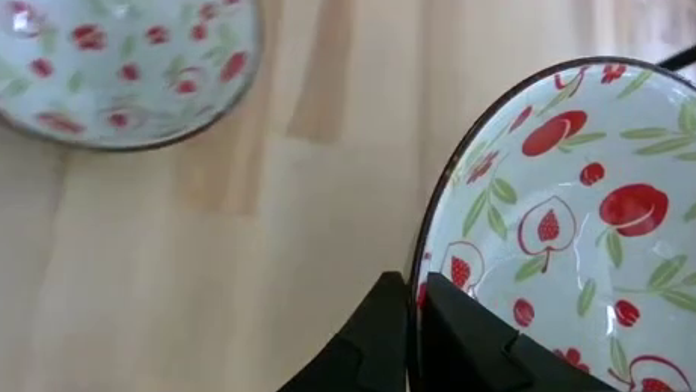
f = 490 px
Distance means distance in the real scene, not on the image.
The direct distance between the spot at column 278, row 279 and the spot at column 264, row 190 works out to 47mm.
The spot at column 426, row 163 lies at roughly 308mm from the camera.
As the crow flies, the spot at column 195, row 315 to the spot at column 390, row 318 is 177mm.
